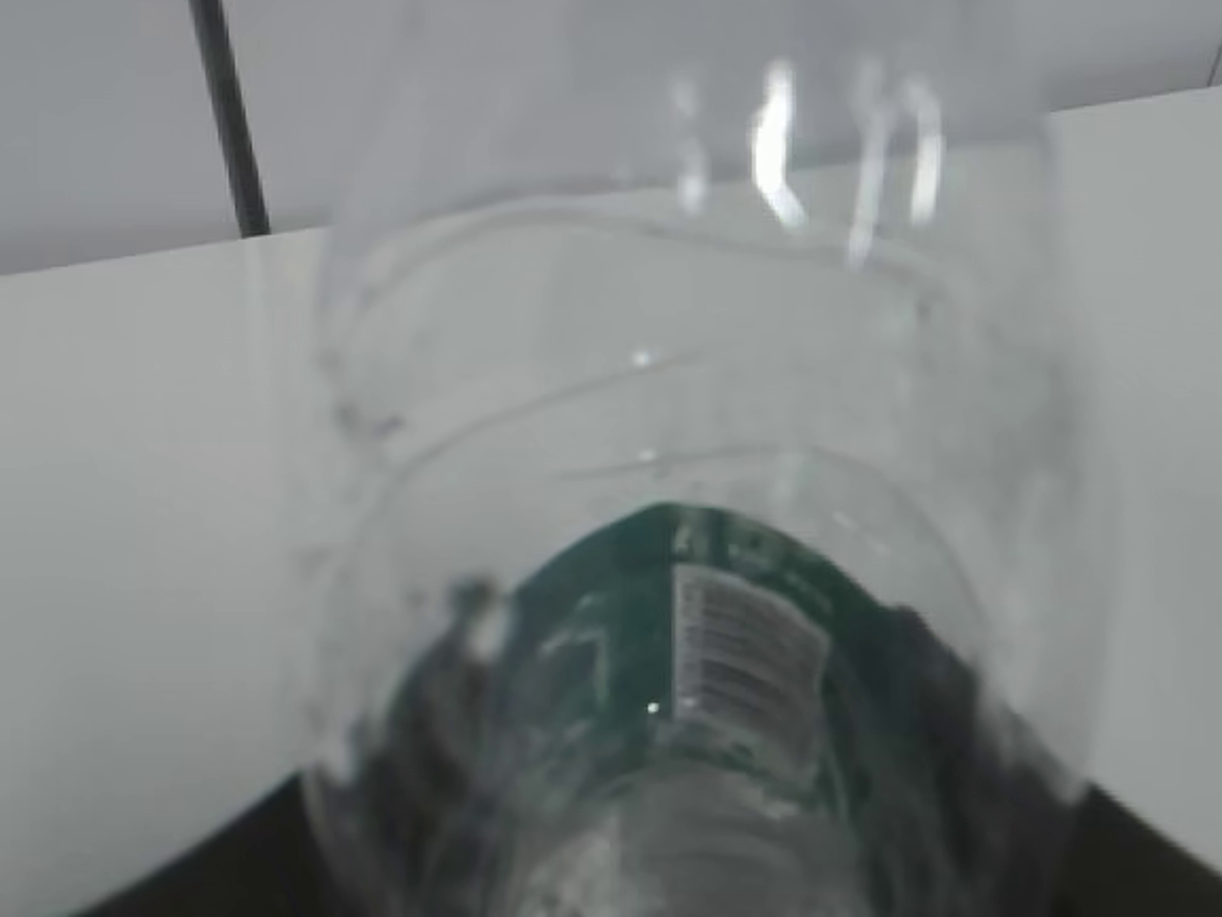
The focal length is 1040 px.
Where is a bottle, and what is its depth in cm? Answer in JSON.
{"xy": [699, 483], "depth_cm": 23.3}
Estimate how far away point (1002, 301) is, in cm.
30.1
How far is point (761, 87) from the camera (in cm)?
34.9
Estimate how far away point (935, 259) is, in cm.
31.7
